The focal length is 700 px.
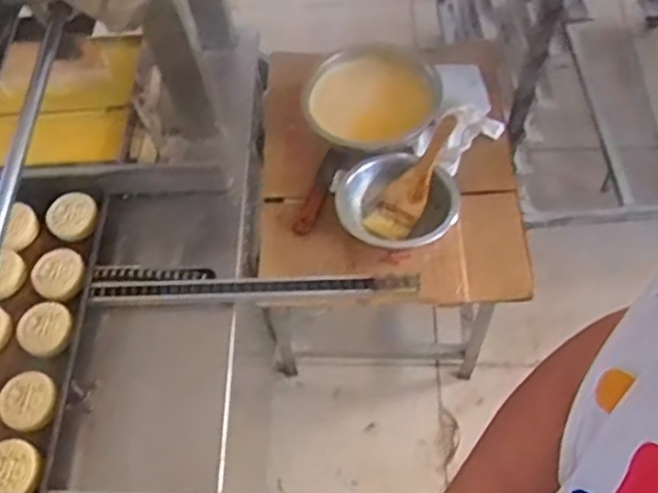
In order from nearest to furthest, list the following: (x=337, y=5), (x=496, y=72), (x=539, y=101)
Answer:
(x=539, y=101) → (x=496, y=72) → (x=337, y=5)

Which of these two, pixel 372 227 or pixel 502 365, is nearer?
pixel 372 227

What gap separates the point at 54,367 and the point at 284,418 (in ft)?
2.37

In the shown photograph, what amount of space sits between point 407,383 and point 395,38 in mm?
1058

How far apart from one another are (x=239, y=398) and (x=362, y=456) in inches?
11.64

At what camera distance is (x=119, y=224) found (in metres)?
1.07

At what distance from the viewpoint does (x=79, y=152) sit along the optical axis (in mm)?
1065

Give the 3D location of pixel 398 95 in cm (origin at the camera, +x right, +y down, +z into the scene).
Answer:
(12.8, -28.0, 131.8)

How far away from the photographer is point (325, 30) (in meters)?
2.12

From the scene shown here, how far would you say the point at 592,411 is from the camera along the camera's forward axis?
1.111 feet

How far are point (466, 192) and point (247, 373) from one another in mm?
704

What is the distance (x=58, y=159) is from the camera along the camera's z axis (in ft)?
3.46

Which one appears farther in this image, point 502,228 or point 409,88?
point 409,88

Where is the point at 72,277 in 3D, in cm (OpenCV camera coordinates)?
(-34.5, 4.2, 91.7)

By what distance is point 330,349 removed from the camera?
1.50 m

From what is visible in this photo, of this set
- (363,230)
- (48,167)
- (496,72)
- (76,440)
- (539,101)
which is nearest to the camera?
(76,440)

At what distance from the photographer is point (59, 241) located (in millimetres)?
980

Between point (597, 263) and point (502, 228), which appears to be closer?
point (502, 228)

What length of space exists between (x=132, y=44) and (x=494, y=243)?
64.5 cm

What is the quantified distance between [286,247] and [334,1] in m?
1.18

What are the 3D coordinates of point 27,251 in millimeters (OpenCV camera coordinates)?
(-440, 7, 991)

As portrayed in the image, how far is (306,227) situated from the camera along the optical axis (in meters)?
1.14

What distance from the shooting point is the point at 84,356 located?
94.4cm
